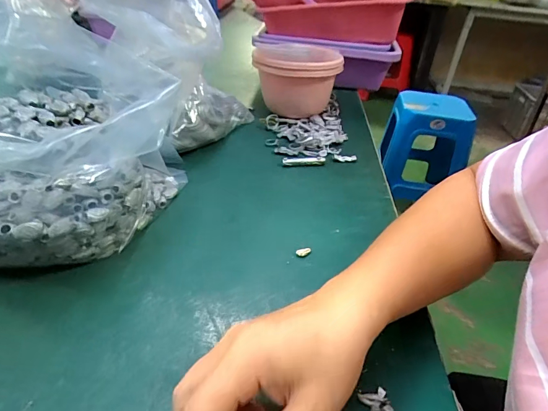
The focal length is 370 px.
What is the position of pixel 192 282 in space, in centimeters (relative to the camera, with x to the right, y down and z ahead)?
(-7.2, 6.9, 34.3)

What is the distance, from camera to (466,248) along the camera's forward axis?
0.895 feet

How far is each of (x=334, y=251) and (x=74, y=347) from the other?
0.774 feet

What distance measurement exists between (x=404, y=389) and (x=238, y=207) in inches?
10.27

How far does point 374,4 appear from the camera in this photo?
602 millimetres

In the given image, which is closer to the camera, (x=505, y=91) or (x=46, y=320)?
(x=46, y=320)

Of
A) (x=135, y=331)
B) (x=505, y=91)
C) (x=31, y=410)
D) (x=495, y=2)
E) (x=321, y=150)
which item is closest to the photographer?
(x=31, y=410)

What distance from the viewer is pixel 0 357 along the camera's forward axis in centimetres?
28.2

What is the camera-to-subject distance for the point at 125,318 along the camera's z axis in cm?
31.2

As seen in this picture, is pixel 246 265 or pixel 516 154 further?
pixel 246 265

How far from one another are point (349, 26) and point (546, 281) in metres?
0.567

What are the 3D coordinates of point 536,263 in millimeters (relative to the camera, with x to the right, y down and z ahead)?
(169, 38, 228)

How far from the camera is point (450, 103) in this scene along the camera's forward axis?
4.395 feet

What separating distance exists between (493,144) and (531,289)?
2.598 meters

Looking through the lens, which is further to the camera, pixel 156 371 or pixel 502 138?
pixel 502 138

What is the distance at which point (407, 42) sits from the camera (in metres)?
2.043

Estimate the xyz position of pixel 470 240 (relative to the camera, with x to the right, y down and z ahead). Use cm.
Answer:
(15.0, 2.7, 27.4)

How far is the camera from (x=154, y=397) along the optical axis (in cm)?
26.1

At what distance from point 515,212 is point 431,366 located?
130 mm

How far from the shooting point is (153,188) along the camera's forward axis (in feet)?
1.424

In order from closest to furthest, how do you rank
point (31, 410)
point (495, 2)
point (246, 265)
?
point (31, 410)
point (246, 265)
point (495, 2)

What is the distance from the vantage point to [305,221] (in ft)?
1.408

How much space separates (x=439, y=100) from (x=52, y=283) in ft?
4.469
